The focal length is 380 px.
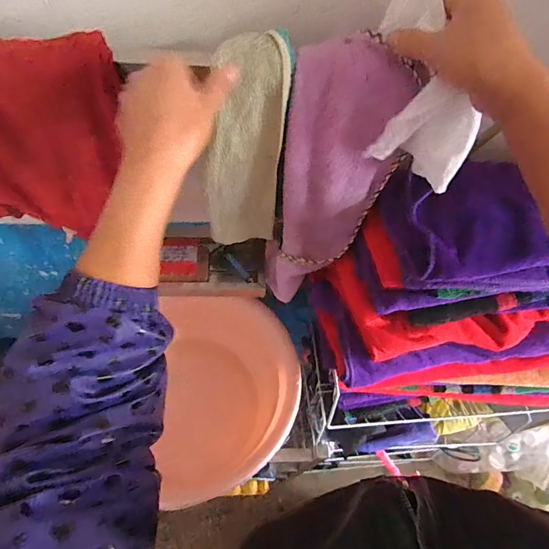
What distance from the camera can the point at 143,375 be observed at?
0.25 m

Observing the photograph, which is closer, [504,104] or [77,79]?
[504,104]

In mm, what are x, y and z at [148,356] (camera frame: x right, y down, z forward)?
(-84, 54, 252)

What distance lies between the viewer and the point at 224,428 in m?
0.68

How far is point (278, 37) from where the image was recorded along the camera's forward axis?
1.079 ft

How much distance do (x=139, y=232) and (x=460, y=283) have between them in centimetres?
30.0

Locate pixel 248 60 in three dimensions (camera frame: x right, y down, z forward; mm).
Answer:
(-23, -186, 331)

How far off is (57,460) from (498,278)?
389 millimetres

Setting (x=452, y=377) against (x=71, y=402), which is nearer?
(x=71, y=402)

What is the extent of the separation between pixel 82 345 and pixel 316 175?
28.1 centimetres

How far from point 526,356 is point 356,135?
1.111 feet

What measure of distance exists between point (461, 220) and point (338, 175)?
0.451ft

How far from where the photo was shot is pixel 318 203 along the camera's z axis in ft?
1.41

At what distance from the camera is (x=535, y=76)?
249 mm

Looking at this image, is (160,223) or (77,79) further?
(77,79)

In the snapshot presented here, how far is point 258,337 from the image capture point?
26.49 inches

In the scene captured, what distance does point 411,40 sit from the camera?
0.31 m

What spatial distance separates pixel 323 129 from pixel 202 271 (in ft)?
0.81

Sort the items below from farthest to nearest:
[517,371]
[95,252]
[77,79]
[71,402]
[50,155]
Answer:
[517,371] → [50,155] → [77,79] → [95,252] → [71,402]

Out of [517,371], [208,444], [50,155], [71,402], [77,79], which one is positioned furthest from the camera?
[208,444]

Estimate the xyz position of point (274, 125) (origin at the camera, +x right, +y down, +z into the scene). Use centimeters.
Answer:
(0.0, -14.5, 36.9)

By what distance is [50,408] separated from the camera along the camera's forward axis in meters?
0.21

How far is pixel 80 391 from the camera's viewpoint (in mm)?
224
